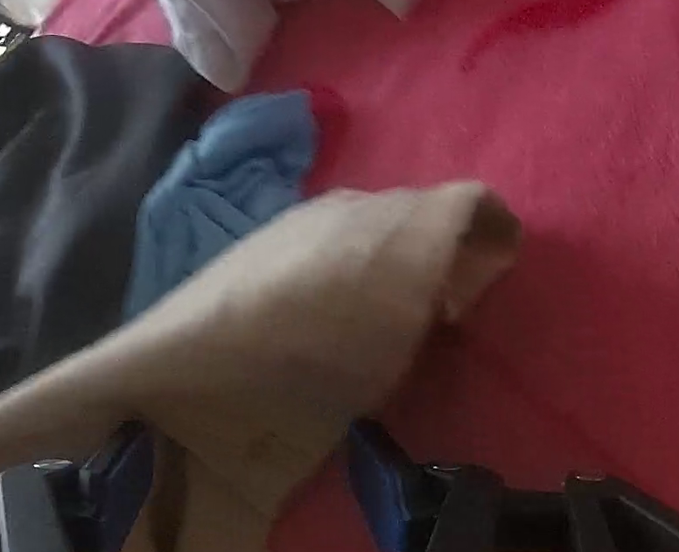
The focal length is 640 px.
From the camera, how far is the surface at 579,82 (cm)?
About 15.6 cm.
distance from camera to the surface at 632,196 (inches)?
About 5.4 in.
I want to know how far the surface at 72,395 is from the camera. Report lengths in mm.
About 130 mm.
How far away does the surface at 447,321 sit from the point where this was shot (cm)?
About 15.8 cm.
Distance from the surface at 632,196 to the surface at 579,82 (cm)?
About 3.7 cm.
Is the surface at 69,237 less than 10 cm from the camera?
No.
